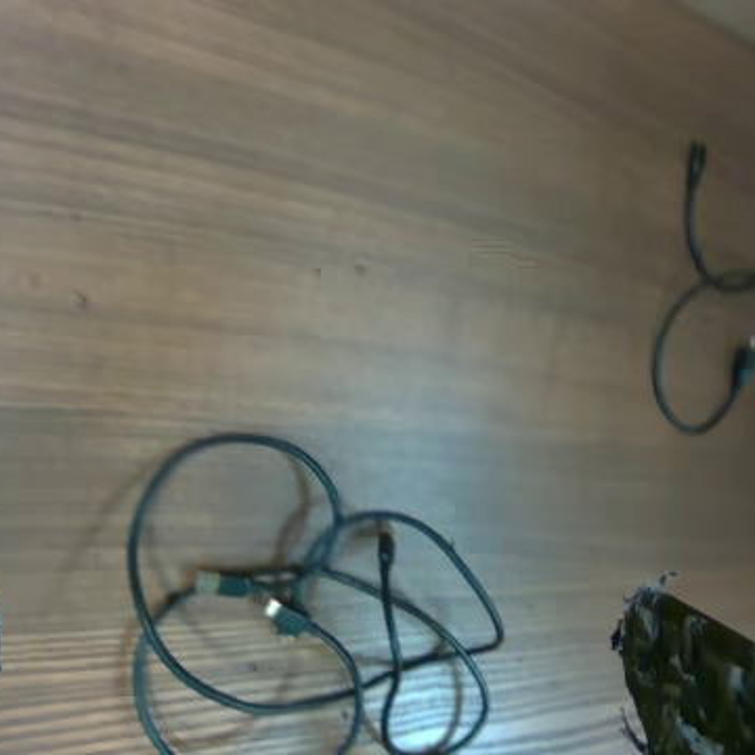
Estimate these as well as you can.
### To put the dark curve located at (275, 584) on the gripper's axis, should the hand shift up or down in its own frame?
down

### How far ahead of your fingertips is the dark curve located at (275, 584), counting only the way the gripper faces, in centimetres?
25.5 centimeters

